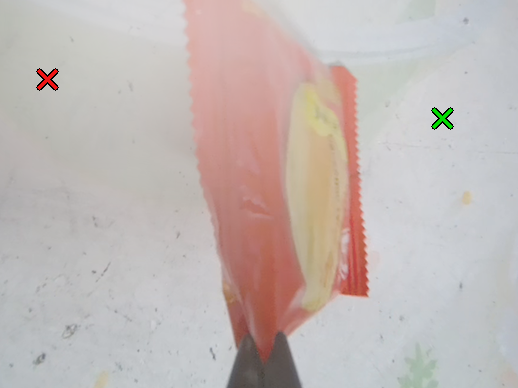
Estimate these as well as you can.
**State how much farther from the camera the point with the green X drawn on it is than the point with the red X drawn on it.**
5.2 centimeters

